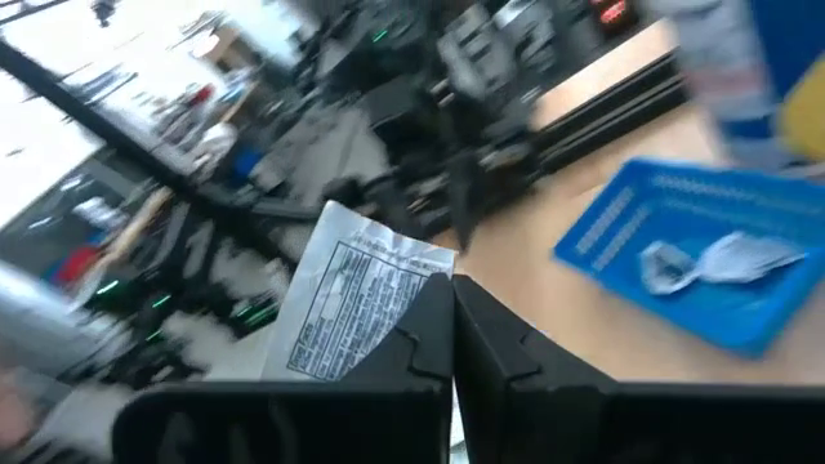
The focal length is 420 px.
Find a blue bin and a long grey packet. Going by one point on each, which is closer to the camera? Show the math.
Blue bin: pixel (677, 204), depth ≈ 35.0 cm
Long grey packet: pixel (368, 266), depth ≈ 13.1 cm
Compare the depths: 13.1 < 35.0
Answer: long grey packet
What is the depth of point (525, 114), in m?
0.634
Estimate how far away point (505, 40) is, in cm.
285.3
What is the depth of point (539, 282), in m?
0.421
